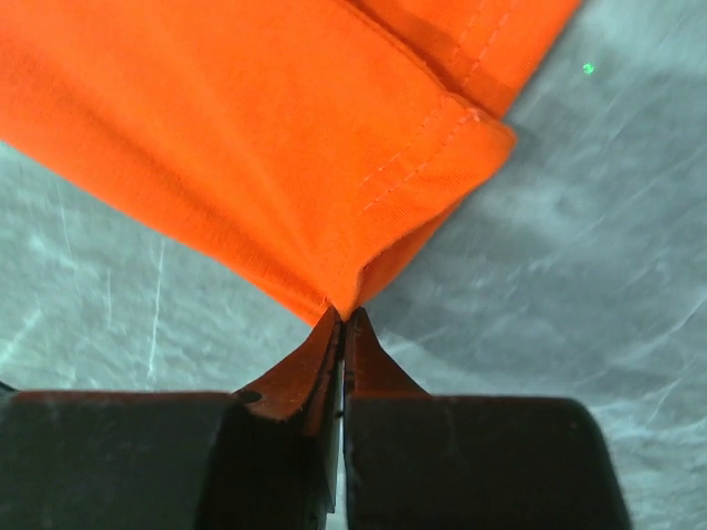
Query: Camera distance of the hem near x=344, y=315? Use centimetres. Roughly is fine.
Result: ~13 cm
Query: Is the gap between the camera and the spot at x=388, y=156 smaller than 24 cm? Return a boolean.
Result: True
Query: Range to the spot at x=249, y=34? Use centimetres. Roughly is fine.
Result: ~11 cm
Query: At what distance from the camera does the spot at x=419, y=103 appear? Use centimetres. Roughly is fine.
Result: ~11 cm
Query: Tell which is farther away: the spot at x=555, y=271 or the spot at x=252, y=279.
Result: The spot at x=252, y=279
Query: How distant is the hem near x=344, y=315 from the spot at x=496, y=59? Use centimetres. Roughly is fine.
Result: ~8 cm
Query: I'd like the distance from the camera to the spot at x=547, y=106. Use centimetres. Roughly is fine.
Result: ~11 cm
